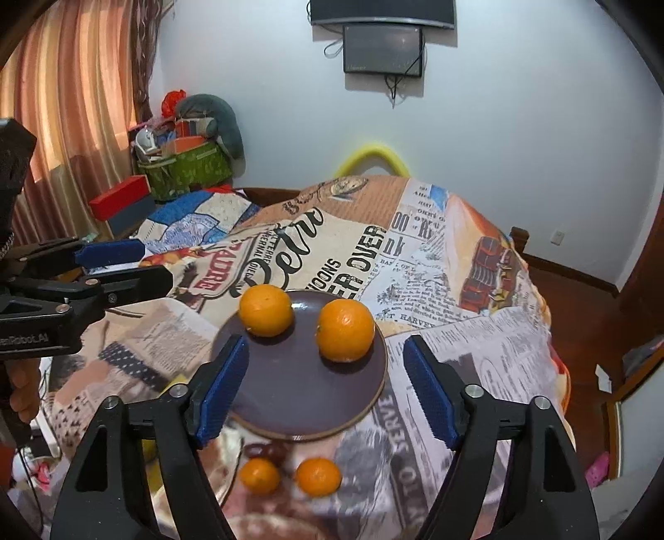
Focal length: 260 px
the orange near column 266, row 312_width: 63 millimeters
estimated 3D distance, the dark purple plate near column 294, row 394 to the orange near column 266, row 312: 95 millimeters
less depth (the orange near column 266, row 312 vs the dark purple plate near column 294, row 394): The dark purple plate
